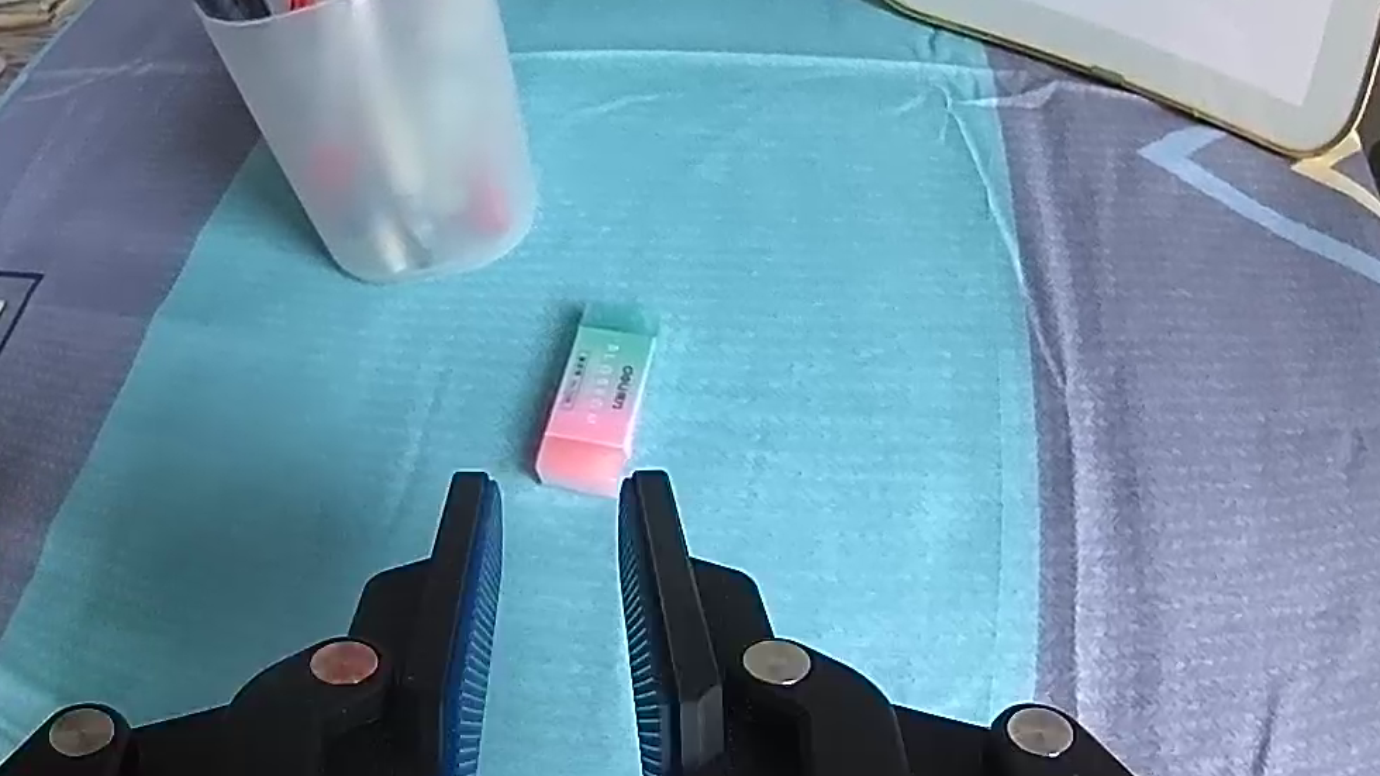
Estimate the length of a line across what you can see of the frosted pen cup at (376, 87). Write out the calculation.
True size ≈ 6.4 cm
Opposite edges: (252, 114), (508, 59)
Size in pixels = √((508 - 252)² + (114 - 59)²) = 262 px
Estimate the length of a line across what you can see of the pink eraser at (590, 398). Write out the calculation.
True size ≈ 2.0 cm
Opposite edges: (557, 389), (640, 412)
Size in pixels = √((640 - 557)² + (412 - 389)²) = 86 px
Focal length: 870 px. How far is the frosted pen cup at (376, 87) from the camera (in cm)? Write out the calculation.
Distance from the camera = focal length · true size / size in pixels = 870 · 6.4 / 262 = 21.3 cm
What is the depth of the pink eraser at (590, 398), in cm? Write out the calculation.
Distance from the camera = focal length · true size / size in pixels = 870 · 2.0 / 86 = 20.2 cm
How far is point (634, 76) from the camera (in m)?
0.283
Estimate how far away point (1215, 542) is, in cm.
15.6
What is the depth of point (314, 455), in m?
0.213
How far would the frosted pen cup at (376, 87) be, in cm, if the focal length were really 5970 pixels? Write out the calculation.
Distance from the camera = focal length · true size / size in pixels = 5970 · 6.4 / 262 = 145.8 cm
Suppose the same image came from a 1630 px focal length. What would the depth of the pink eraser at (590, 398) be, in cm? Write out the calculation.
Distance from the camera = focal length · true size / size in pixels = 1630 · 2.0 / 86 = 37.9 cm
